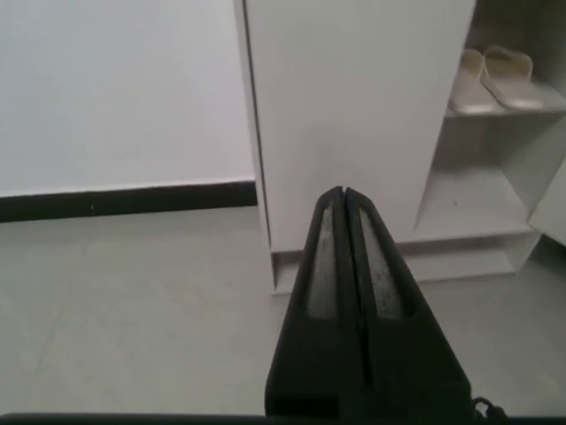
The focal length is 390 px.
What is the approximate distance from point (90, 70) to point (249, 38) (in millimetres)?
438

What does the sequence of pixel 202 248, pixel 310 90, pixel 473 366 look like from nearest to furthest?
pixel 310 90
pixel 473 366
pixel 202 248

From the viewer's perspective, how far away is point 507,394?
2.013 feet

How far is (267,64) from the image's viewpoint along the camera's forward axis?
1.386ft

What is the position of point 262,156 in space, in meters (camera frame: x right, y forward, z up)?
(-0.025, 0.503, 0.072)

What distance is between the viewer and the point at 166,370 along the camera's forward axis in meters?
0.674

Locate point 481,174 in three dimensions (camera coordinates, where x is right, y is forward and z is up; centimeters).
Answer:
(41.5, 77.7, 8.0)

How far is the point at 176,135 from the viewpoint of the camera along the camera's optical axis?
80.4 centimetres

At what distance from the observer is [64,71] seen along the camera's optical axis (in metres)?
0.710

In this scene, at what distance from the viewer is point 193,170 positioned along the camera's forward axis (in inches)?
34.04

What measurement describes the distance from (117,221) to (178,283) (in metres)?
0.238

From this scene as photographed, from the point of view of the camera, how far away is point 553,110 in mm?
576

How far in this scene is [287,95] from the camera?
0.450 metres

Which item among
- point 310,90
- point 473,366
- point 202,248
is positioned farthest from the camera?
point 202,248

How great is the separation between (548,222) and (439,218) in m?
0.183

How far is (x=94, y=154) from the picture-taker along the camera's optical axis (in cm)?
82.4

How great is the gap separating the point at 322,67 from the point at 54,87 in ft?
1.790

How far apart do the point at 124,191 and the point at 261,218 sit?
439mm

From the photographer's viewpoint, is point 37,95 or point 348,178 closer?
point 348,178

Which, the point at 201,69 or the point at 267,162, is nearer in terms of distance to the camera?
the point at 267,162

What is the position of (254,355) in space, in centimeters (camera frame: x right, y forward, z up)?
(-4.9, 67.9, -25.1)

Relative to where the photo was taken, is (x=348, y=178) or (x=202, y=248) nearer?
(x=348, y=178)

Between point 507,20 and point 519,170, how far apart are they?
0.277 meters
